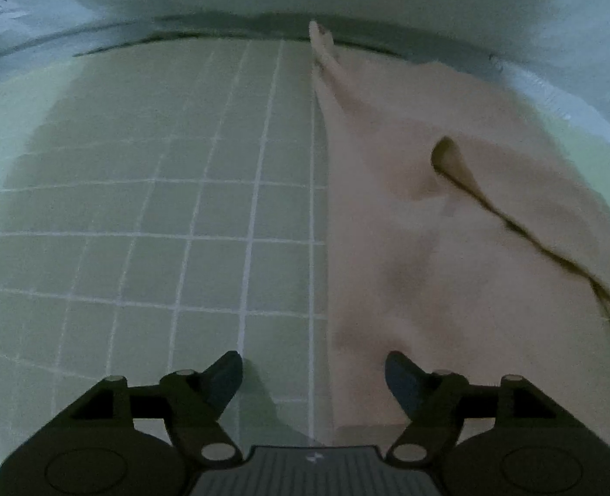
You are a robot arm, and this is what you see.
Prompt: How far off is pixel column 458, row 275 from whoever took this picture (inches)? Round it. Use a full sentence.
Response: Pixel column 458, row 275 has a depth from the camera of 7 inches.

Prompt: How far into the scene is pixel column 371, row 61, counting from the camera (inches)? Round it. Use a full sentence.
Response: The range from the camera to pixel column 371, row 61 is 12 inches.

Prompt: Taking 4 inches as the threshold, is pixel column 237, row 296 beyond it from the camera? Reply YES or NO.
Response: YES

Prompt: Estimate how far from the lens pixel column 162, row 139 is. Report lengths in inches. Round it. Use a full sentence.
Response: The camera is separated from pixel column 162, row 139 by 9 inches.

